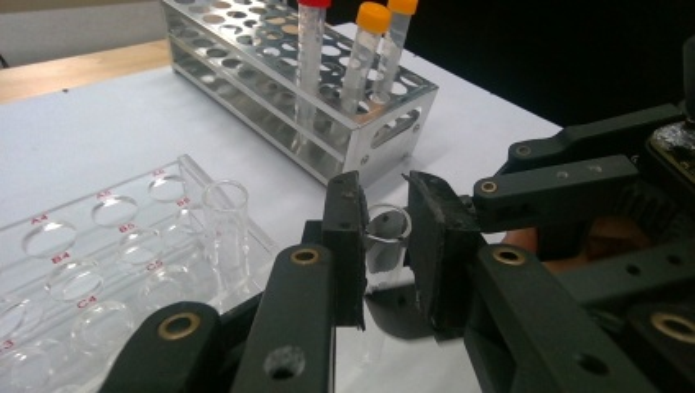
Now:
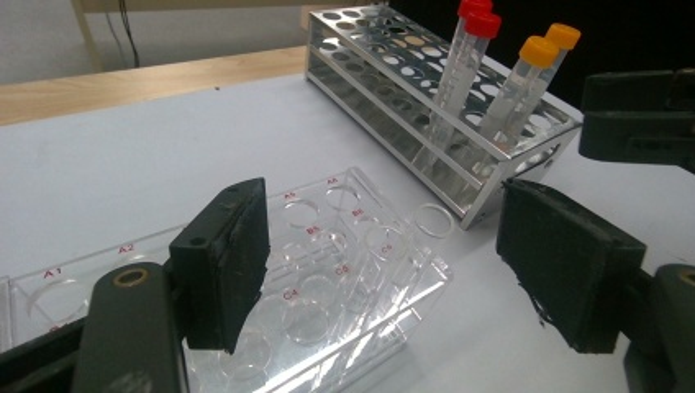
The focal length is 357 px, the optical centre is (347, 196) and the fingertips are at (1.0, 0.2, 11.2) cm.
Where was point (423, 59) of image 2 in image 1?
[282, 38]
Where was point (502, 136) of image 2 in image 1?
[363, 106]
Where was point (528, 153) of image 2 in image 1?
[380, 120]
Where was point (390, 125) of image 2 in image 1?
[259, 109]
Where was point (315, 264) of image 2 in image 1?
[130, 263]
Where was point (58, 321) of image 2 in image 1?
out of view
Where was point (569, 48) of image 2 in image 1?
[411, 12]
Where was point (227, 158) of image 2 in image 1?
[74, 165]
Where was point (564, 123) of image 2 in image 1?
[420, 87]
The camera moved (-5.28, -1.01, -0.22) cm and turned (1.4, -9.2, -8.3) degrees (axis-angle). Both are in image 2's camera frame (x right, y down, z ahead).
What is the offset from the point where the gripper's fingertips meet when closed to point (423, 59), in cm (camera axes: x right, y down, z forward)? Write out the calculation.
In image 1: (282, 38)
Lens distortion: small
With the camera's turn undone = (282, 38) rotated by (-1.4, 9.2, 8.3) degrees = (362, 47)
Shift in x = 362 - 423 = -61 px
Pixels from centre = 362 - 347 = 15 px
Depth = (focal length × move right - pixels from centre × move ahead) / shift = (357 × (-5.28) - 15 × (-0.22)) / (-61) = (-1884.96 - (-3.3)) / (-61) = -1881.66 / (-61) = 30.8 cm
Right of the camera = (x - centre x) × depth / focal length = (423 - 347) × 30.8 / 357 = 6.6 cm
Down from the camera = (y - centre y) × depth / focal length = (59 - 196) × 30.8 / 357 = -11.8 cm
From the fingertips = (right, down, depth) - fingertips = (6.6, -11.8, 30.8) - (1.0, 0.2, 11.2) = (5.6, -12.0, 19.6) cm
Between the fingers? no
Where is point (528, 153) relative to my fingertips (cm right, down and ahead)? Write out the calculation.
In image 1: (380, 120)
Lens distortion: small
With the camera's turn undone = (380, 120) rotated by (-1.4, 9.2, 8.3) degrees = (449, 137)
Shift in x = 449 - 528 = -79 px
Pixels from centre = 449 - 347 = 102 px
Depth = (focal length × move right - pixels from centre × move ahead) / shift = (357 × (-5.28) - 102 × (-0.22)) / (-79) = (-1884.96 - (-22.44)) / (-79) = -1862.52 / (-79) = 23.6 cm
Right of the camera = (x - centre x) × depth / focal length = (528 - 347) × 23.6 / 357 = 12.0 cm
Down from the camera = (y - centre y) × depth / focal length = (153 - 196) × 23.6 / 357 = -2.8 cm
From the fingertips = (right, down, depth) - fingertips = (12.0, -2.8, 23.6) - (1.0, 0.2, 11.2) = (11.0, -3.0, 12.4) cm
Between the fingers? no
